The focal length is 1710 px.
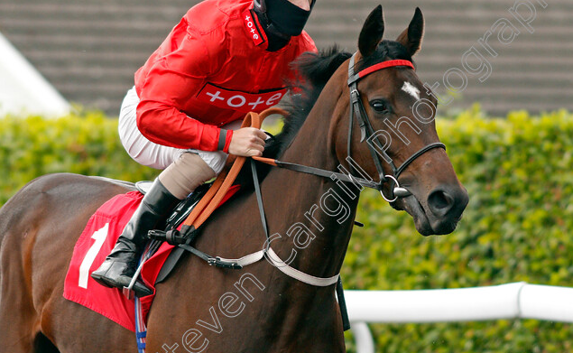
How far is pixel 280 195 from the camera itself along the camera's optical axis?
657 cm

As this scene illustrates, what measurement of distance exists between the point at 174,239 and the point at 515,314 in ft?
5.76

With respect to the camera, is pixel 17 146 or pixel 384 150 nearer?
pixel 384 150

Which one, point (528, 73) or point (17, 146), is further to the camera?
point (528, 73)

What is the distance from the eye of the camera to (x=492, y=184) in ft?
34.1

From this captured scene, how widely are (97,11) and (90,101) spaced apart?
2.09m

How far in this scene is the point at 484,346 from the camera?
1031 centimetres

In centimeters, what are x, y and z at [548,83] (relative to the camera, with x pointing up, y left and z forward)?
(105, -296, 1934)

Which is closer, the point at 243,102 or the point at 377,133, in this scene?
the point at 377,133

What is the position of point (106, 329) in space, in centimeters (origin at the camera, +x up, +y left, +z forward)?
(-65, 76, 725)

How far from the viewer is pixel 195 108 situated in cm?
740

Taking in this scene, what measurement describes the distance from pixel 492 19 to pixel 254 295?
46.9 ft

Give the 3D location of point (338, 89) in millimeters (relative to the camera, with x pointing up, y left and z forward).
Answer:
(319, -193, 6307)

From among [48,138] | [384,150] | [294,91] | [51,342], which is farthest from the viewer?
[48,138]

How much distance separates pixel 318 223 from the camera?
6280 millimetres

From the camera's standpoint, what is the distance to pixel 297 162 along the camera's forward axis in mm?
6539

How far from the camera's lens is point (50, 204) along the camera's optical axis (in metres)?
8.60

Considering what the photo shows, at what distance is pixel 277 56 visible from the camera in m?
7.19

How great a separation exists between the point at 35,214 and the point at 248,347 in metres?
2.56

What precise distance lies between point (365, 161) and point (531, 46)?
571 inches

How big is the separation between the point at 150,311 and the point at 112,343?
38 centimetres

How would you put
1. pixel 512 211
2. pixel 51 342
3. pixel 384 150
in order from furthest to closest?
pixel 512 211
pixel 51 342
pixel 384 150

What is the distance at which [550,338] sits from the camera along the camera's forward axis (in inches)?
388
